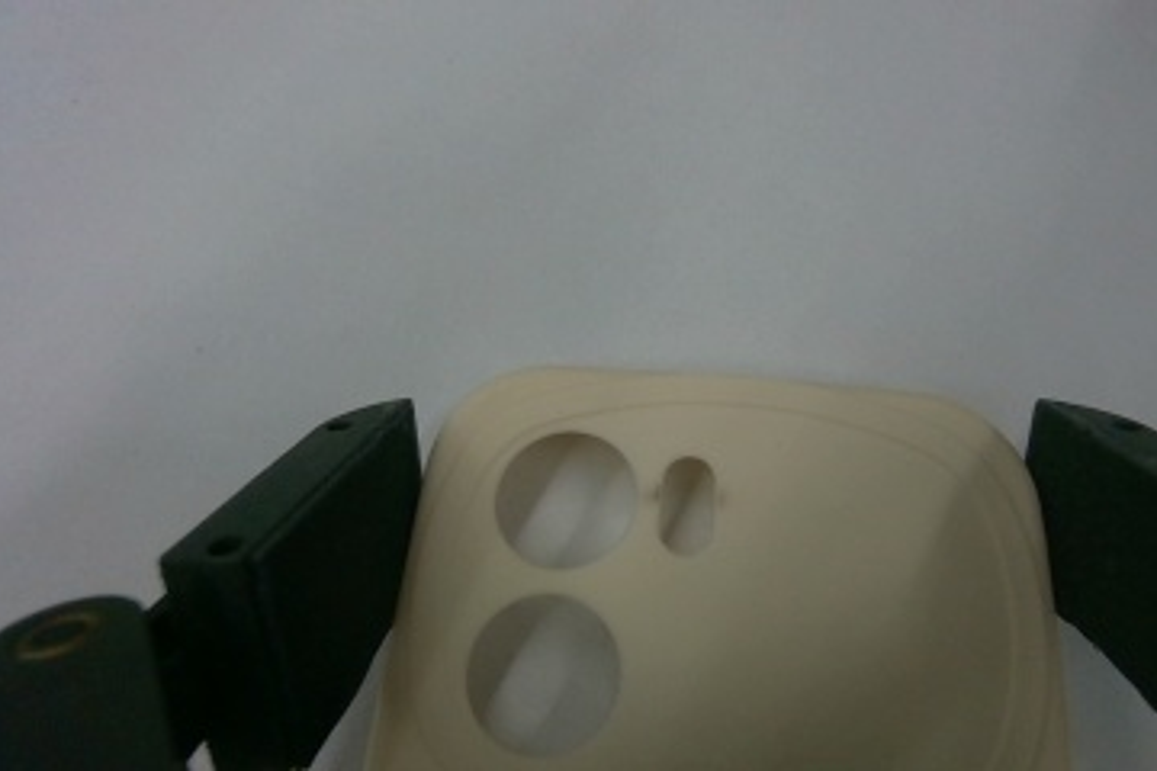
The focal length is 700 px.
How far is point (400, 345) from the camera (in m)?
0.113
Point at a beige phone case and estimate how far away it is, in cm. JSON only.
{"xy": [724, 586], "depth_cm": 8.1}
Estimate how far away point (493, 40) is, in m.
0.137
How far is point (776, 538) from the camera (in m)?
0.083
